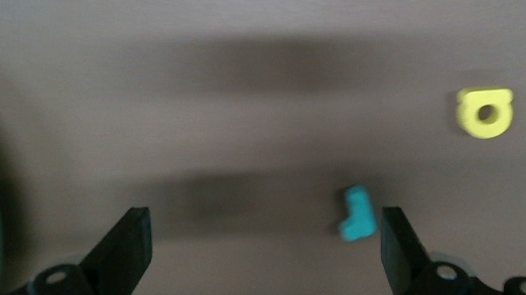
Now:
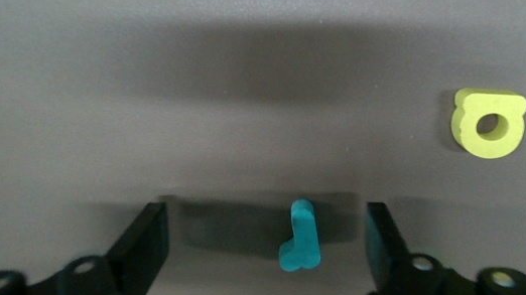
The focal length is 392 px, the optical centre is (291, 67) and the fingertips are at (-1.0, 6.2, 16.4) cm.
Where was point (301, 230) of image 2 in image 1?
[357, 209]
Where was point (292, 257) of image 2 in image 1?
[352, 230]
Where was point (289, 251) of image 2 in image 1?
[349, 226]
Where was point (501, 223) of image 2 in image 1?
[503, 186]
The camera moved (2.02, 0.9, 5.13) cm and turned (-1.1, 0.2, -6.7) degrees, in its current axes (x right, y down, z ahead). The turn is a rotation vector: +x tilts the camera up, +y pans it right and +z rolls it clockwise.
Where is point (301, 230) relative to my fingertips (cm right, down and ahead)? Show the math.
Same point in image 1: (357, 209)
Lens distortion: small
Corrected for the turn = (357, 209) rotated by (1.1, -0.2, 6.7) degrees = (339, 207)
Parallax in x = 339 - 301 = 38 px
Pixels from centre = 339 - 291 = 48 px
Depth = (focal length · move right - pixels from centre · move ahead) / parallax = (392 · 2.02 - 48 · 5.13) / 38 = (791.84 - 246.24) / 38 = 545.6 / 38 = 14.4 cm
Right of the camera = (x - centre x) · depth / focal length = (301 - 291) · 14.4 / 392 = 0.4 cm
Down from the camera = (y - centre y) · depth / focal length = (230 - 67) · 14.4 / 392 = 6.0 cm
From the fingertips = (right, down, depth) - fingertips = (0.4, 6.0, 14.4) - (-1.0, 6.2, 16.4) = (1.4, -0.2, -2.0) cm
Between the fingers? yes
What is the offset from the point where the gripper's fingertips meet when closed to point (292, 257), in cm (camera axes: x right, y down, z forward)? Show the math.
Same point in image 1: (352, 230)
Lens distortion: small
Corrected for the turn = (352, 230) rotated by (1.1, -0.2, 6.7) degrees = (331, 227)
Parallax in x = 331 - 292 = 39 px
Pixels from centre = 331 - 291 = 40 px
Depth = (focal length · move right - pixels from centre · move ahead) / parallax = (392 · 2.02 - 40 · 5.13) / 39 = (791.84 - 205.2) / 39 = 586.64 / 39 = 15.0 cm
Right of the camera = (x - centre x) · depth / focal length = (292 - 291) · 15.0 / 392 = 0.0 cm
Down from the camera = (y - centre y) · depth / focal length = (257 - 67) · 15.0 / 392 = 7.3 cm
From the fingertips = (right, down, depth) - fingertips = (0.0, 7.3, 15.0) - (-1.0, 6.2, 16.4) = (1.0, 1.1, -1.4) cm
Between the fingers? maybe
